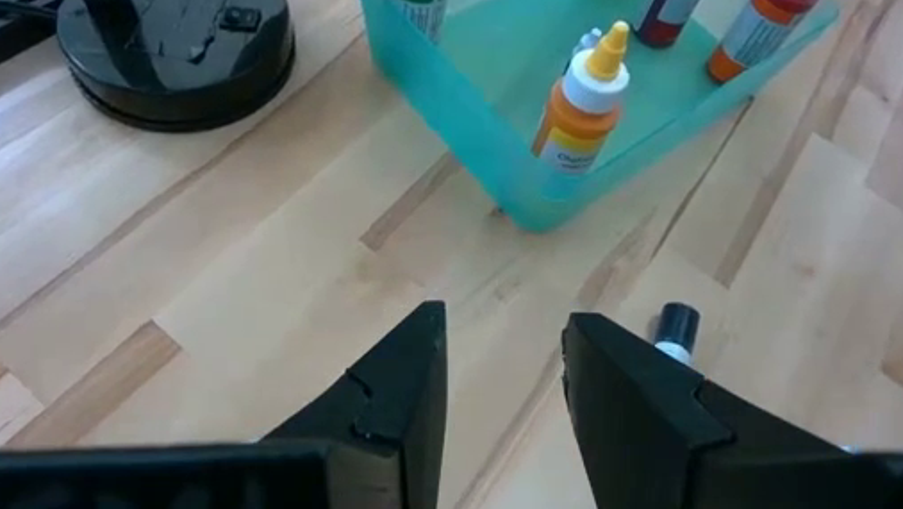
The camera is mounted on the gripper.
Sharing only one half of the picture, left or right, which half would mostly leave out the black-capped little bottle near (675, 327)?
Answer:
Left.
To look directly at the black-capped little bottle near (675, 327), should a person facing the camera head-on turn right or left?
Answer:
Left.
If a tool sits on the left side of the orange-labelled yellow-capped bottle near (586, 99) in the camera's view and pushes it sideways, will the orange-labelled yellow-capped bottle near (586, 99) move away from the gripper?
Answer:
Yes.
